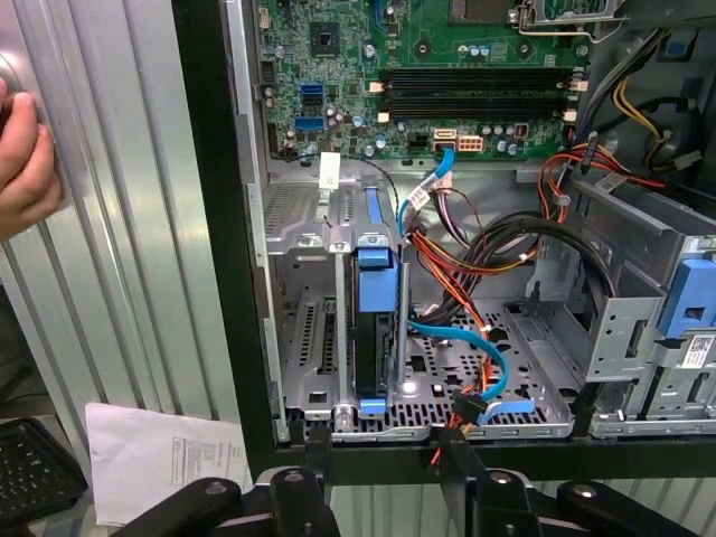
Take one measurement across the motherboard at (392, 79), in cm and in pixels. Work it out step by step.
Actual size ≈ 23.7 cm
Edges: (261, 79), (584, 79)
Size in pixels = 584 - 261 = 323 px
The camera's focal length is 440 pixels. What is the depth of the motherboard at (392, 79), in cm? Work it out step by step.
Distance = focal length · actual size / size in pixels = 440 · 23.7 / 323 = 32.3 cm
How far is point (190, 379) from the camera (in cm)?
48.0
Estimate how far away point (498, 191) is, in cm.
38.5
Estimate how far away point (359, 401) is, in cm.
28.7
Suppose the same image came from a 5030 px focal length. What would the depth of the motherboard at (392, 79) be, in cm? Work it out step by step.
Distance = focal length · actual size / size in pixels = 5030 · 23.7 / 323 = 369.1 cm
